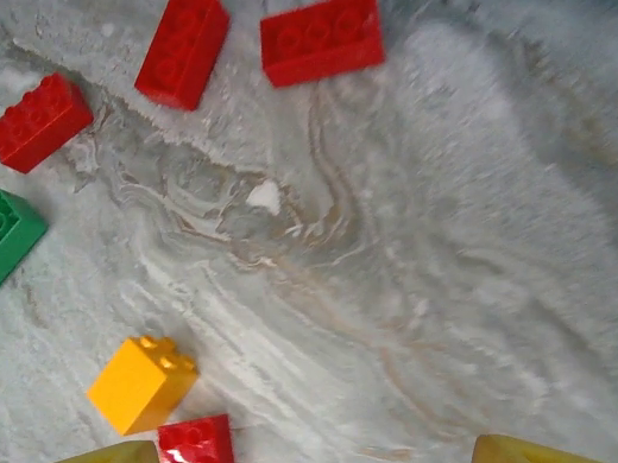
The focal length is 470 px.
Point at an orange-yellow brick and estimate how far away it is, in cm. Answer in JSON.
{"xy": [145, 380], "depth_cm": 22.8}
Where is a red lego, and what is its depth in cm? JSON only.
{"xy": [52, 112], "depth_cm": 29.3}
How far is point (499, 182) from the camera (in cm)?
22.4
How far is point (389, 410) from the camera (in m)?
0.222
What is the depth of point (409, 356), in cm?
22.4
